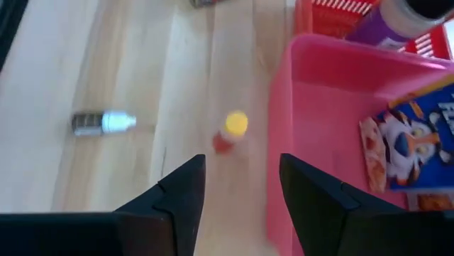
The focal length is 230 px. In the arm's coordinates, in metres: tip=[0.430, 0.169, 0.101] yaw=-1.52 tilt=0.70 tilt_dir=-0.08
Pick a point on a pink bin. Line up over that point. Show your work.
Pink bin: pixel (333, 143)
Where the gripper would land: (225, 185)
Gap right in the image ~ 0.114 m
Gap up in the image ~ 0.043 m
Image right, in the arm's axes = (cos(yaw), sin(yaw)) = (cos(-1.52), sin(-1.52)) = (0.051, -0.999)
Image up, in the arm's axes = (-sin(yaw), cos(yaw)) = (0.999, 0.051)
Move = gap right * image right + gap up * image up = 0.114 * (0.051, -0.999) + 0.043 * (0.999, 0.051) = (0.049, -0.112) m
Target = tip + move = (0.430, 0.169) + (0.049, -0.112) = (0.479, 0.057) m
Length of the move = sqrt(0.049**2 + (-0.112)**2) = 0.122 m
Lined up already (within 0.02 m)? 0.122 >= 0.02, so no
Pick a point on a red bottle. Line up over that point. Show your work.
Red bottle: pixel (232, 133)
Where the gripper would land: (225, 185)
Gap right in the image ~ 0.000 m
Gap up in the image ~ 0.031 m
Image right, in the arm's axes = (cos(yaw), sin(yaw)) = (cos(-1.52), sin(-1.52)) = (0.051, -0.999)
Image up, in the arm's axes = (-sin(yaw), cos(yaw)) = (0.999, 0.051)
Move = gap right * image right + gap up * image up = 0.000 * (0.051, -0.999) + 0.031 * (0.999, 0.051) = (0.031, 0.002) m
Target = tip + move = (0.430, 0.169) + (0.031, 0.002) = (0.461, 0.171) m
Length of the move = sqrt(0.031**2 + 0.002**2) = 0.031 m
Lined up already (within 0.02 m)? 0.031 >= 0.02, so no
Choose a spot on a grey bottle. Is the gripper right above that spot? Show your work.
Grey bottle: pixel (103, 123)
Where the gripper would land: (225, 185)
Gap right in the image ~ -0.105 m
Gap up in the image ~ 0.047 m
Image right, in the arm's axes = (cos(yaw), sin(yaw)) = (cos(-1.52), sin(-1.52)) = (0.051, -0.999)
Image up, in the arm's axes = (-sin(yaw), cos(yaw)) = (0.999, 0.051)
Move = gap right * image right + gap up * image up = -0.105 * (0.051, -0.999) + 0.047 * (0.999, 0.051) = (0.042, 0.107) m
Target = tip + move = (0.430, 0.169) + (0.042, 0.107) = (0.472, 0.276) m
Length of the move = sqrt(0.042**2 + 0.107**2) = 0.115 m
Lined up (within 0.02 m)? 0.115 >= 0.02, so no
